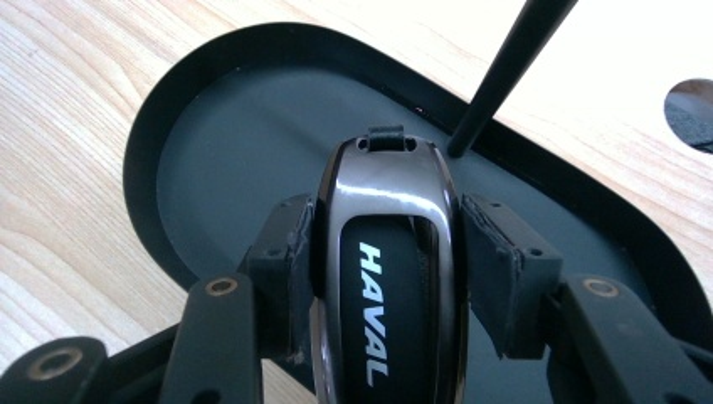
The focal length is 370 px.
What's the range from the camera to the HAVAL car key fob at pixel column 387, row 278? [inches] 3.4 in
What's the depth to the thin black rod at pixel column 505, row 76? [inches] 5.3 in
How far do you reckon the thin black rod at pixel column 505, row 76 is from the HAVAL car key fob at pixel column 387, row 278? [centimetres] 9.4 cm
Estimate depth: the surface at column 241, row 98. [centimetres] 22.3 cm
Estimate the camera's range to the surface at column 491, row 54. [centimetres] 22.9 cm
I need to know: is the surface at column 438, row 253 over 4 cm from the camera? Yes
